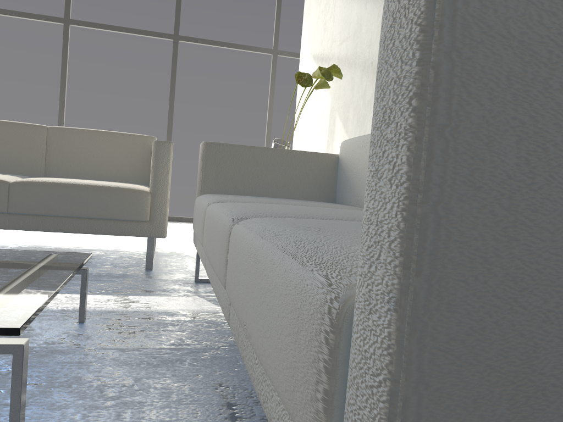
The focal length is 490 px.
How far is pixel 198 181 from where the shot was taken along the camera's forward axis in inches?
79.9

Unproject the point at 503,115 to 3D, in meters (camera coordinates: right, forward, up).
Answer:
(0.13, 0.28, 0.05)

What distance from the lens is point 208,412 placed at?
2.97 ft

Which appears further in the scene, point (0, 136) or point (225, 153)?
point (0, 136)

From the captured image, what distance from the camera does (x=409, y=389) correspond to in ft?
0.91

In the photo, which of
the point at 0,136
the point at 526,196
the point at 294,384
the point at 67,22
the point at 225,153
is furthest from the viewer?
the point at 67,22

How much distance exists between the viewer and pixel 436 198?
27 centimetres

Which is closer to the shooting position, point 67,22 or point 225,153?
point 225,153

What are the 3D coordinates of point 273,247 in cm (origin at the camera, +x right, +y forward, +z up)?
(-1, 56, -4)

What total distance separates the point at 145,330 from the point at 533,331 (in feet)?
3.99

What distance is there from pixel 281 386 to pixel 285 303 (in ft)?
0.25

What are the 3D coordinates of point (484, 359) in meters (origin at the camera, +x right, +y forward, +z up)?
(0.12, 0.29, -0.09)

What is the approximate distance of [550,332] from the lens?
0.97ft

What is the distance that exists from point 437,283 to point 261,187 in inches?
71.2

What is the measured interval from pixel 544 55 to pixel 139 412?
0.86m

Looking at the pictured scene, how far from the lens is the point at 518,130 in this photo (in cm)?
28

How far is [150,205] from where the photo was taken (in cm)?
219

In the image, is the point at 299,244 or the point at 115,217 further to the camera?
the point at 115,217

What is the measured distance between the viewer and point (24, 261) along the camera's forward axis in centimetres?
123

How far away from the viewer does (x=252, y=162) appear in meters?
2.05

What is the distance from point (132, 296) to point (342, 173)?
0.97 meters

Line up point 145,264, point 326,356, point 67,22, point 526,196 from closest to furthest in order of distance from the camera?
point 526,196, point 326,356, point 145,264, point 67,22

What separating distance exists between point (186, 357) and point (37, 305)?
426 millimetres
